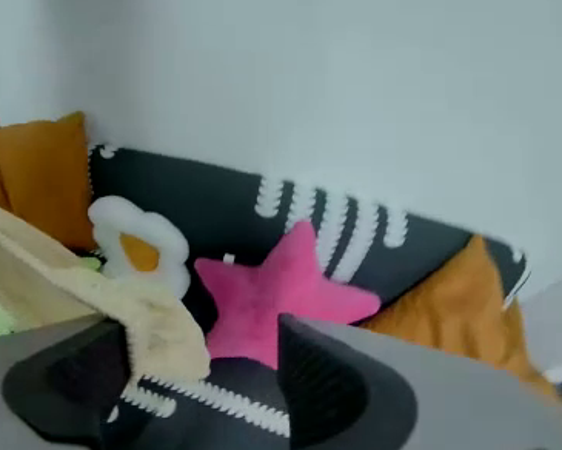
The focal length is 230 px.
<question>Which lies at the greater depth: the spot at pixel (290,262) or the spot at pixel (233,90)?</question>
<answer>the spot at pixel (290,262)</answer>
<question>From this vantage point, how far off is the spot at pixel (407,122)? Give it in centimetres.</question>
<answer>approx. 37.8 cm</answer>
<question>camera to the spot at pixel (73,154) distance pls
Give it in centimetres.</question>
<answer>approx. 38.0 cm</answer>
